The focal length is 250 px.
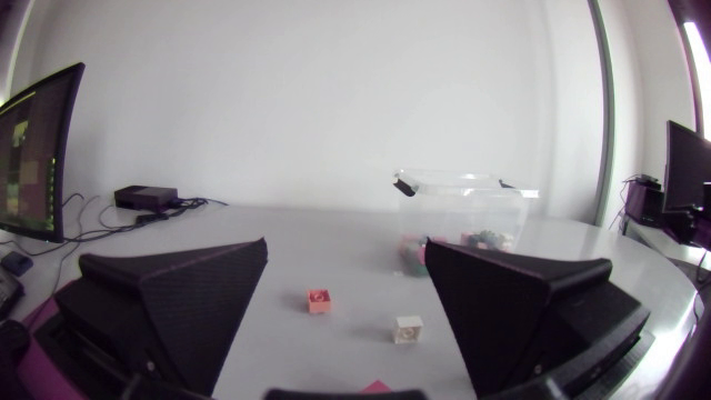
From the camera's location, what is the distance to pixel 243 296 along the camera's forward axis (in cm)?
7.7

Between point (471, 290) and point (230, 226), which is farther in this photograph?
point (230, 226)

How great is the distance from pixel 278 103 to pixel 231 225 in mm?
391

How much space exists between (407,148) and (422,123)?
97 millimetres

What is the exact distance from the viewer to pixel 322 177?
2.613ft

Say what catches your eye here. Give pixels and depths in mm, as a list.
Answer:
- orange brick (319, 300): 323 mm

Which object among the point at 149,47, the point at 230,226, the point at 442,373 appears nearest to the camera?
the point at 442,373

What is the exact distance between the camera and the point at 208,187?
30.69 inches

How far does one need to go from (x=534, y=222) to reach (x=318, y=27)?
3.300 feet

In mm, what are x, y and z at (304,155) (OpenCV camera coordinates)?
(-126, -82, 779)

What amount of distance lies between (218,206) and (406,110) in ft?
2.265

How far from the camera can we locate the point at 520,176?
2.749 ft

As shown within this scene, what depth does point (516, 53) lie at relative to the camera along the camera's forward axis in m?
0.735

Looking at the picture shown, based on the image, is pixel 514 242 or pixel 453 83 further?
pixel 453 83

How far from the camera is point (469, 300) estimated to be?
0.215 ft

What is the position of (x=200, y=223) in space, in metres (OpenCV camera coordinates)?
(-0.395, 0.116, 0.601)

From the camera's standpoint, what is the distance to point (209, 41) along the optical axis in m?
0.679

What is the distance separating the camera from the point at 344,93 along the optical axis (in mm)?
747
